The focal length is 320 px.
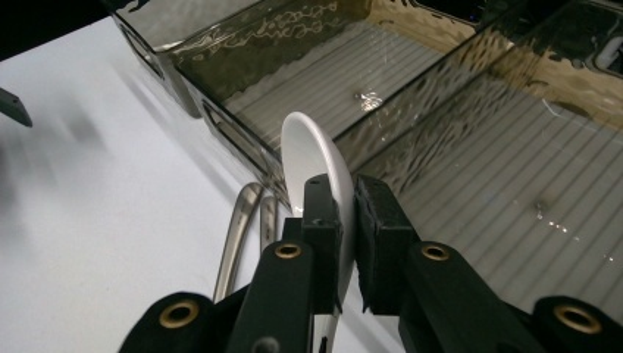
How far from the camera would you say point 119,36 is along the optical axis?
1.453ft

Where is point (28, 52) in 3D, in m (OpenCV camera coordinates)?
(-0.395, -0.174, 0.444)

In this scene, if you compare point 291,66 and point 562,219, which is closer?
point 562,219

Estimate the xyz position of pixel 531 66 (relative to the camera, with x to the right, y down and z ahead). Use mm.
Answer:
(190, -95, 274)

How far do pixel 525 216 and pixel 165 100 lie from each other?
350 millimetres

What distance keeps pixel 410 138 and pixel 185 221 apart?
18.0 cm

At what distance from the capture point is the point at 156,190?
0.903 feet

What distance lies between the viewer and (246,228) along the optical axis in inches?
9.47

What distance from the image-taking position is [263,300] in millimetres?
56

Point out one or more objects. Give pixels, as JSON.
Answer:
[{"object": "white spoon", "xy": [313, 165]}]

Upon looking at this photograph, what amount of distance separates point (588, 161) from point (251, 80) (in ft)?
0.97

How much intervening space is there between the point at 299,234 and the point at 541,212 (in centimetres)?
21.5

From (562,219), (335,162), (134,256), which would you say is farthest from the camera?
(134,256)

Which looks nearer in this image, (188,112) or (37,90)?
(188,112)

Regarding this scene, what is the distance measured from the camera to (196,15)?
1.343 feet

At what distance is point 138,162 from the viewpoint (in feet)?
0.97

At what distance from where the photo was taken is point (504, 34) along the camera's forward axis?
10.17 inches

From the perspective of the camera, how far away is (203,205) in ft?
0.85
